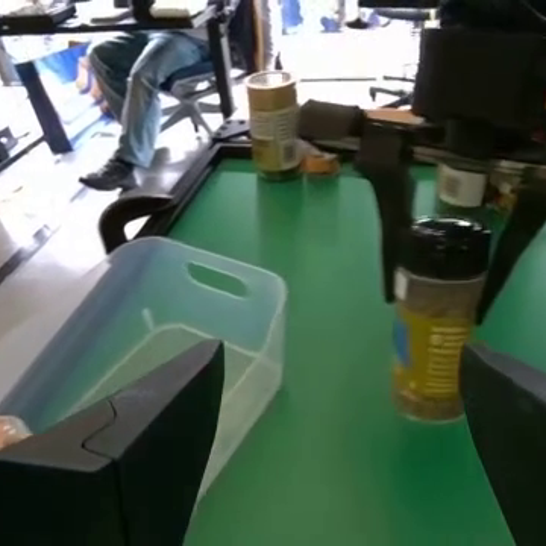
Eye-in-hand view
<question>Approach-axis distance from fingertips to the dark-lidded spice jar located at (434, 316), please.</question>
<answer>0.128 m or so.</answer>
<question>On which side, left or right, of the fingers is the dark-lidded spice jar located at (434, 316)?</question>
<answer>From what I can see, right.</answer>
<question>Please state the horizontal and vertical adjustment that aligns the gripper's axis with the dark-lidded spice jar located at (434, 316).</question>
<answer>The gripper should go 0.057 m right and 0.046 m down.</answer>
